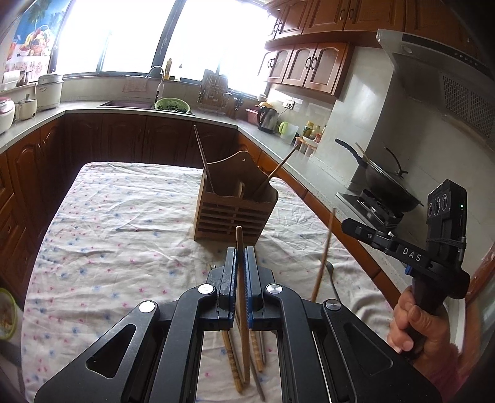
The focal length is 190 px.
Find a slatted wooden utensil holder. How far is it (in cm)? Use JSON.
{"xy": [220, 211], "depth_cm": 36.0}
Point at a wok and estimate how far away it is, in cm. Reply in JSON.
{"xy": [385, 186], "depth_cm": 59.5}
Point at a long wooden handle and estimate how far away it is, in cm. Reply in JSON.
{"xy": [227, 343], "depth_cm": 22.2}
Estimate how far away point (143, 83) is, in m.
1.387
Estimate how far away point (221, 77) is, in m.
1.533
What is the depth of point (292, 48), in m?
1.184
